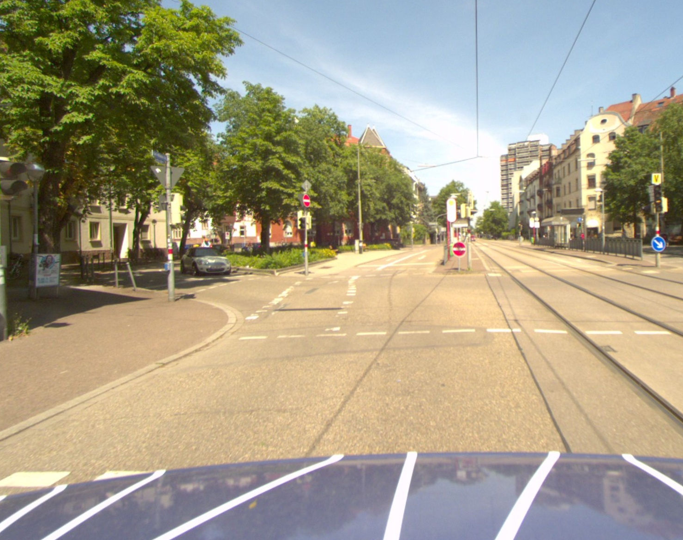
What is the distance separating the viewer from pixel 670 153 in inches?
943

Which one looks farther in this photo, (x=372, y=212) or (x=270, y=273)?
(x=372, y=212)

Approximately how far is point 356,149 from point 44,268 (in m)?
37.6

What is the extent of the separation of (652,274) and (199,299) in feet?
53.5

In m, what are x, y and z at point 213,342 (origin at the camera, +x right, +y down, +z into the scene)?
(-2.19, 1.28, 8.23)

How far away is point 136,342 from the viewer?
825 cm

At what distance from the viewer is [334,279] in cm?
1856

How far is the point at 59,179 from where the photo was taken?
16.2 m

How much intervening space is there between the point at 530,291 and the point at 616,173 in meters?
43.3

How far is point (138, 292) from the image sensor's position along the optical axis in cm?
1608

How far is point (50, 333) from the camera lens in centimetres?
891

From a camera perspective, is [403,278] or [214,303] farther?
[403,278]

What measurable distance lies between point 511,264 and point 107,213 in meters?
35.9

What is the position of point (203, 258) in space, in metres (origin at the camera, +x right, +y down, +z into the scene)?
(-6.51, -0.64, 22.28)

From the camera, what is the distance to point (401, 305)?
1049 centimetres

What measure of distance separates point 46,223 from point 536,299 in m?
16.1

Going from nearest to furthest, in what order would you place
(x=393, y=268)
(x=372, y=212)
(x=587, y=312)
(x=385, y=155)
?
(x=587, y=312) → (x=393, y=268) → (x=372, y=212) → (x=385, y=155)

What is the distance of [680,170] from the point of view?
2738cm

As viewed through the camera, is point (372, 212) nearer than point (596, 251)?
No

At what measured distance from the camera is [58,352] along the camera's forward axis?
7.57 meters

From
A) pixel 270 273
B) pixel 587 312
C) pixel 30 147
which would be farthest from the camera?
pixel 270 273

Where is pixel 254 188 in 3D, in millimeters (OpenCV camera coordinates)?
(-5272, -5333, 28106)

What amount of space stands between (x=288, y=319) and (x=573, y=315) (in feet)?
20.2
